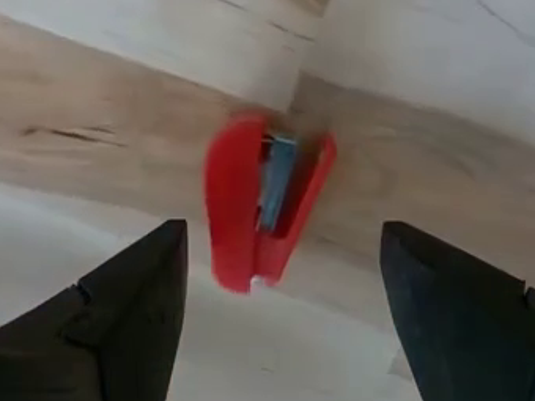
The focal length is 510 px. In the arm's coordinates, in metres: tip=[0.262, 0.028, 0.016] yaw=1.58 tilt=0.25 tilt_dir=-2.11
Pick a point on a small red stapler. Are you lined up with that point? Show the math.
Small red stapler: pixel (265, 198)
Where the gripper would land: (299, 246)
Gap right in the image ≈ -0.007 m
Gap up in the image ≈ 0.010 m
Image right, in the arm's axes = (cos(yaw), sin(yaw)) = (cos(1.58), sin(1.58)) = (-0.009, 1.000)
Image up, in the arm's axes = (-sin(yaw), cos(yaw)) = (-1.000, -0.009)
Move = gap right × image right + gap up × image up = -0.007 × (-0.009, 1.000) + 0.010 × (-1.000, -0.009) = (-0.010, -0.007) m
Target = tip + move = (0.262, 0.028) + (-0.010, -0.007) = (0.252, 0.021) m
Distance to move = √((-0.010)² + (-0.007)²) = 0.012 m
Lined up (within 0.02 m)? 0.012 < 0.02, so yes
